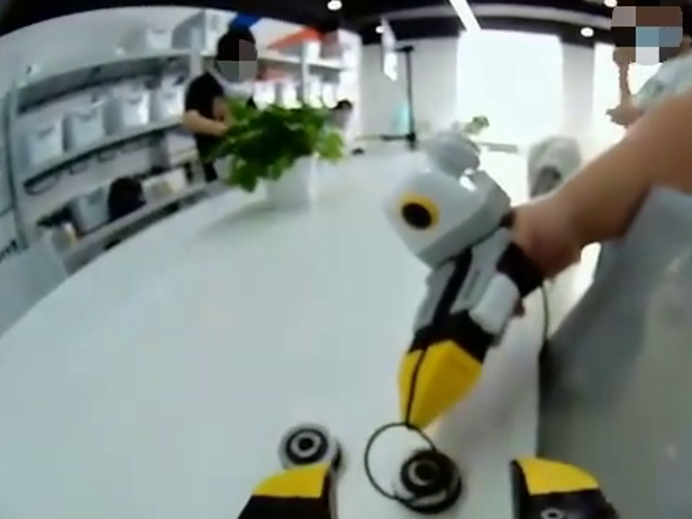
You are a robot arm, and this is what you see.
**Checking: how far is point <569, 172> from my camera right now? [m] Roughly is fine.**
0.75

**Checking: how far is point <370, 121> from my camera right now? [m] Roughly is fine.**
4.84

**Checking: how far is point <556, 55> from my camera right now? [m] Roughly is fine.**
3.56

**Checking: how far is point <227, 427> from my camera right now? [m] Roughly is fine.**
0.24

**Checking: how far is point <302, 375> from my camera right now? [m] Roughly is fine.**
0.29

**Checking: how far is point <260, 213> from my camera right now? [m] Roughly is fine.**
0.88

